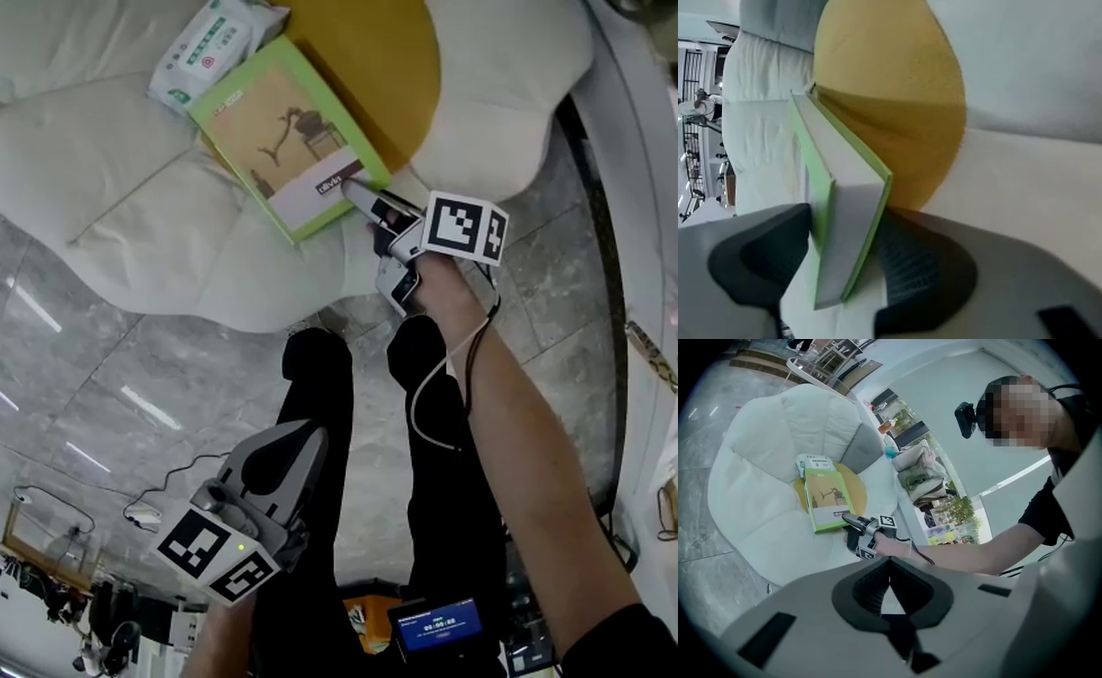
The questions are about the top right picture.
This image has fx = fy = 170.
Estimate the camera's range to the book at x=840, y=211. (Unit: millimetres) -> 82 millimetres.
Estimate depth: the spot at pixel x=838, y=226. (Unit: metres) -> 0.086 metres.
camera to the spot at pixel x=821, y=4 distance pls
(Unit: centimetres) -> 22.5 centimetres.
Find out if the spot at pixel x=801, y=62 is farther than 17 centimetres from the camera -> Yes.
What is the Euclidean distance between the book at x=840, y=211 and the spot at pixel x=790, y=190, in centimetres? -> 32.0 centimetres.
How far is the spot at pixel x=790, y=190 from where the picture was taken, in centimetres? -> 33.8 centimetres.
